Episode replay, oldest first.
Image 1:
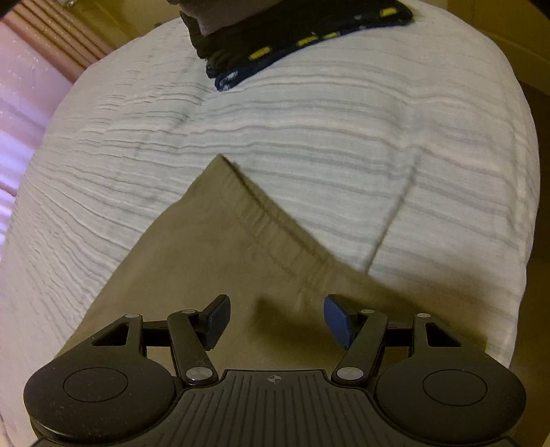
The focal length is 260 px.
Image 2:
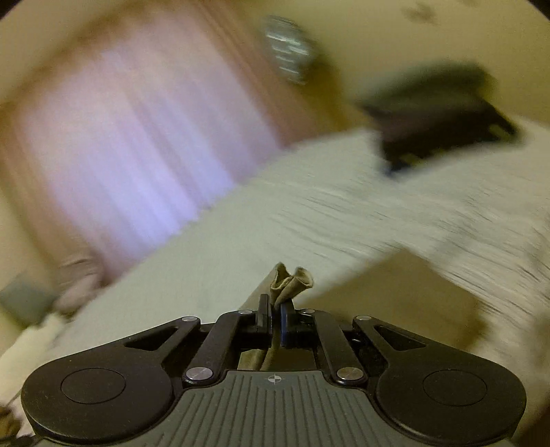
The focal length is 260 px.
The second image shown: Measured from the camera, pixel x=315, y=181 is 766 millimetres away.
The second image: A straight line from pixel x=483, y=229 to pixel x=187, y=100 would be 2054 millimetres long.
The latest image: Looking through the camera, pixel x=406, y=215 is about 338 millimetres away.
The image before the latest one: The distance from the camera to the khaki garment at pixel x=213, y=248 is 235 millimetres.
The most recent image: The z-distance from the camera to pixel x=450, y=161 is 362 millimetres.
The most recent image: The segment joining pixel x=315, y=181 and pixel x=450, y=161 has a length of 448 millimetres.
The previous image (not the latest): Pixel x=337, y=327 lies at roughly 109 millimetres from the camera.
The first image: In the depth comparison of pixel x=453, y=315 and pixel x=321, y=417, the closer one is pixel x=321, y=417.
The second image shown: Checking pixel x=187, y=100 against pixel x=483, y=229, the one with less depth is pixel x=483, y=229.
